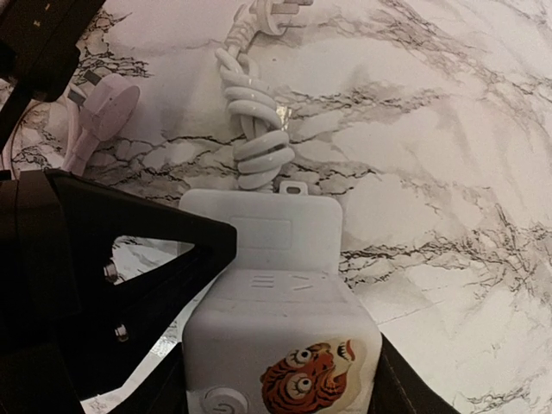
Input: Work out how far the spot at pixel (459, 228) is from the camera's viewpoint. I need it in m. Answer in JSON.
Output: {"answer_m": 0.172}
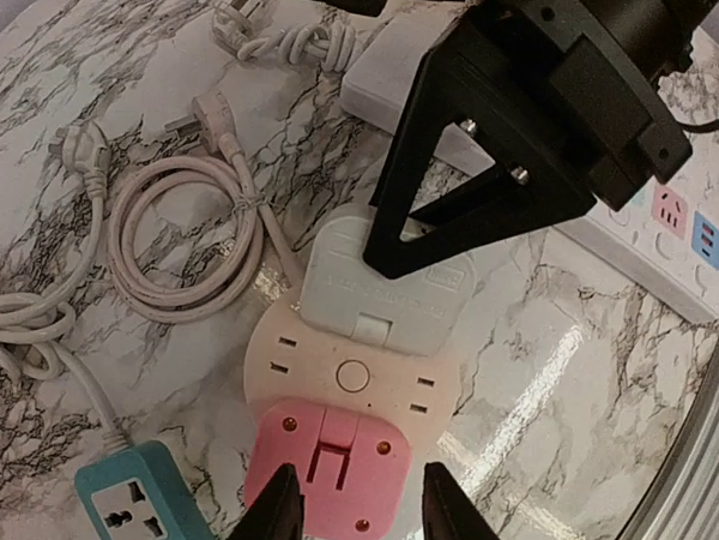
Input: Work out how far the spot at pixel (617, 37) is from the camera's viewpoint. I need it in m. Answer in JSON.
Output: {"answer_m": 0.083}
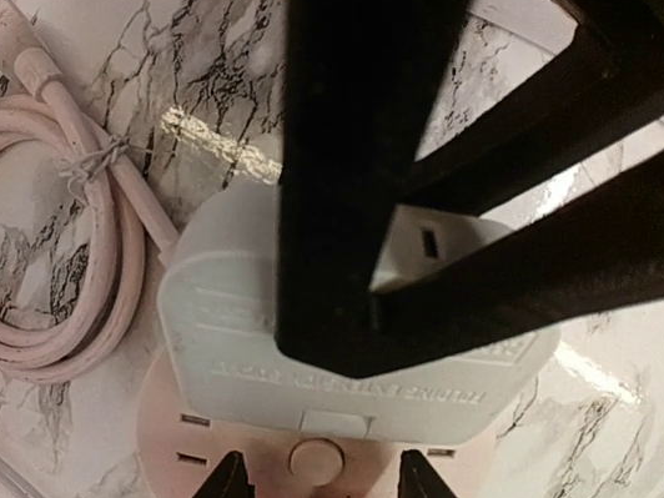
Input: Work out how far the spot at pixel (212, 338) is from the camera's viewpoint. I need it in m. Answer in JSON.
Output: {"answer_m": 0.063}
